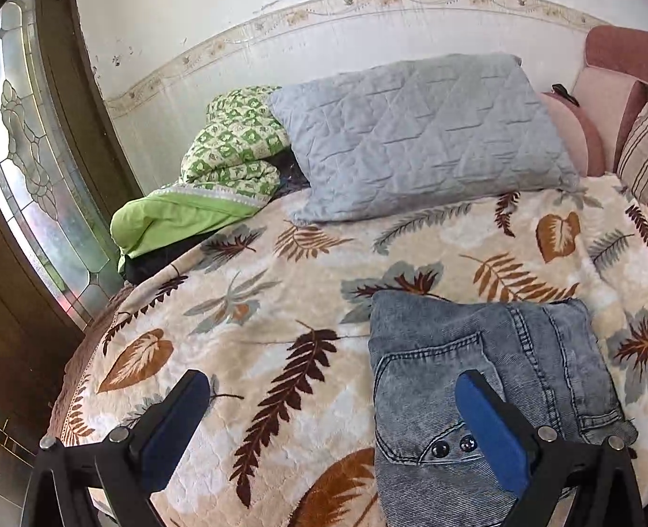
The grey quilted pillow at (421, 138) and the surface at (371, 470) are 0.563 meters apart.
Between the surface at (163, 151) and the surface at (365, 155), the distance is 0.938 meters.
In this image, the depth of the surface at (371, 470) is roughly 0.208 meters.
